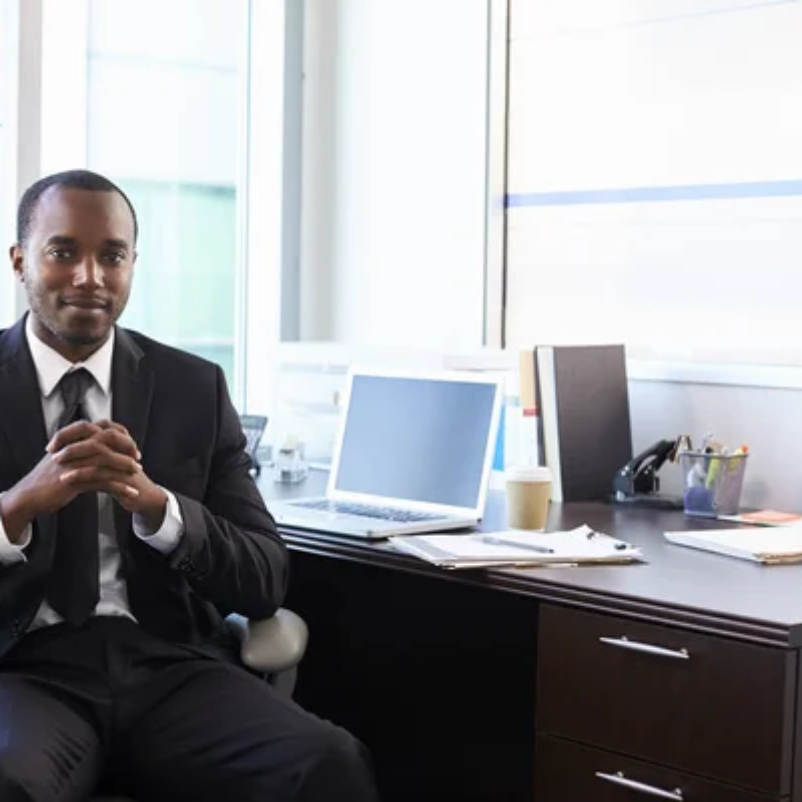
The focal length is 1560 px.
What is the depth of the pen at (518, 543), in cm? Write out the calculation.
Edges: (482, 538), (554, 551)
Real span parallel to the image plane ≈ 11.5 cm
Apparent span = √((554 - 482)² + (551 - 538)²) = 73 px
Depth = focal length · real span / apparent span = 1560 · 11.5 / 73 = 245.8 cm
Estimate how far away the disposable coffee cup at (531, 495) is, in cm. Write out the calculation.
Edges: (528, 466), (528, 530)
Real span parallel to the image plane ≈ 11.0 cm
Apparent span = 530 - 466 = 64 px
Depth = focal length · real span / apparent span = 1560 · 11.0 / 64 = 268.1 cm
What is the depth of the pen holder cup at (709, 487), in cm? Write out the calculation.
Edges: (679, 460), (748, 460)
Real span parallel to the image plane ≈ 12.5 cm
Apparent span = 748 - 679 = 69 px
Depth = focal length · real span / apparent span = 1560 · 12.5 / 69 = 282.6 cm
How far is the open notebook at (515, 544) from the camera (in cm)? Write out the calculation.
Edges: (399, 550), (630, 544)
Real span parallel to the image plane ≈ 35.7 cm
Apparent span = √((630 - 399)² + (550 - 544)²) = 231 px
Depth = focal length · real span / apparent span = 1560 · 35.7 / 231 = 241.1 cm
